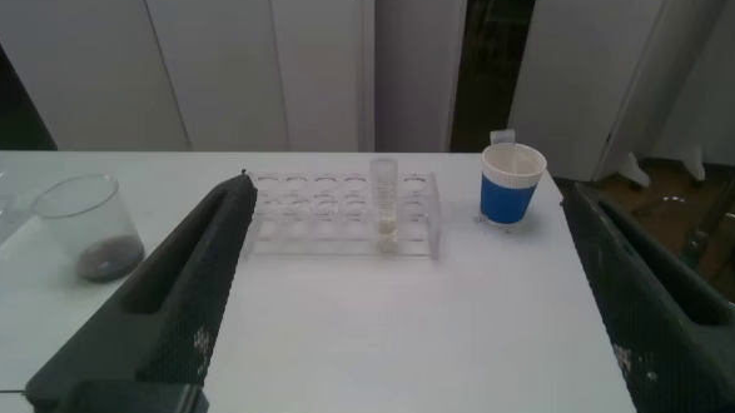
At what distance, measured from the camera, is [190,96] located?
1.48 metres

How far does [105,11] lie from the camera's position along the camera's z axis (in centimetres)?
125.5

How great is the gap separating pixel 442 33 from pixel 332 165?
2.411 ft

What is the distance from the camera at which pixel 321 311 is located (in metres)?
0.43

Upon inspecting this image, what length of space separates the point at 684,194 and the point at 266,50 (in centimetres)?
180.9

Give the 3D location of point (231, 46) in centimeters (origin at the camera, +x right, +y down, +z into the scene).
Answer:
(-45.1, -52.8, 135.6)

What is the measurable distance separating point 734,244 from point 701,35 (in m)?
0.81

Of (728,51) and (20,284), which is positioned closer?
(20,284)

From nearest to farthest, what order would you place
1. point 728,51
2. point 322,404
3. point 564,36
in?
point 322,404, point 564,36, point 728,51

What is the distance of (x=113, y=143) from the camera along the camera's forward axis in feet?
4.75

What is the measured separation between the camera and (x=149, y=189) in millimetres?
617

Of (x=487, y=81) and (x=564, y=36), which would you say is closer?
(x=564, y=36)

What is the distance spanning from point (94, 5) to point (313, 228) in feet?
4.06

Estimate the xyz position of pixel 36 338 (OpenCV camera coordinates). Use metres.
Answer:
(-0.335, 0.134, 0.413)

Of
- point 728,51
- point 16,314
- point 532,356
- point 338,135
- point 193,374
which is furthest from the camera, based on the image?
point 728,51

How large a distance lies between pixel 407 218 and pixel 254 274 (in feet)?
0.62

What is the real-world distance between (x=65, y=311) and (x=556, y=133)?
168.8cm

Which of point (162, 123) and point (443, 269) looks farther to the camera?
point (162, 123)

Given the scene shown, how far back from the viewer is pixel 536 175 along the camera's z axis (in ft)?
1.57

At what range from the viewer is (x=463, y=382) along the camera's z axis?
0.37 metres

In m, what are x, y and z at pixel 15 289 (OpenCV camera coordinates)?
(-0.400, 0.095, 0.465)

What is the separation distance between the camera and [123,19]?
1.29 m

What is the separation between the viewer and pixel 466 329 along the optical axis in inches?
16.23
